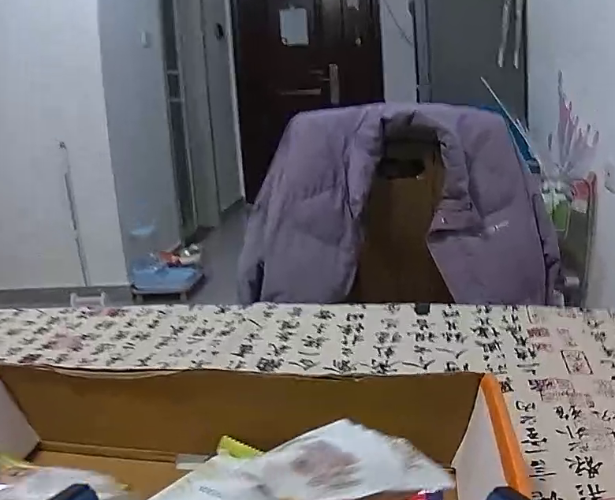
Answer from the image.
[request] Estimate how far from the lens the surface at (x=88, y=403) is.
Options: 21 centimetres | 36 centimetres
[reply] 36 centimetres
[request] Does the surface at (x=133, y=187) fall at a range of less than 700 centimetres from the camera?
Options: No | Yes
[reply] Yes
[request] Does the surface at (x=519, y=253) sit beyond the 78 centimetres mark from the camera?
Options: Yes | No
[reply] Yes
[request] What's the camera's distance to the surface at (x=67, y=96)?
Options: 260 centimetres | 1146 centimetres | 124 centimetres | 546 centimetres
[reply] 260 centimetres
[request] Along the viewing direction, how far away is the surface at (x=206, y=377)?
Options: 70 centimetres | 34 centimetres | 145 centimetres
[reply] 34 centimetres
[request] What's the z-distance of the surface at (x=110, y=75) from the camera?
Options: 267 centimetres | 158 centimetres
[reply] 267 centimetres
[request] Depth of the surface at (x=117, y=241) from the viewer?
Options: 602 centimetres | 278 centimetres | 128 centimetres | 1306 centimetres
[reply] 278 centimetres
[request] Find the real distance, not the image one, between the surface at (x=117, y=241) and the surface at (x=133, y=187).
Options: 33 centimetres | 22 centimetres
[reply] 33 centimetres
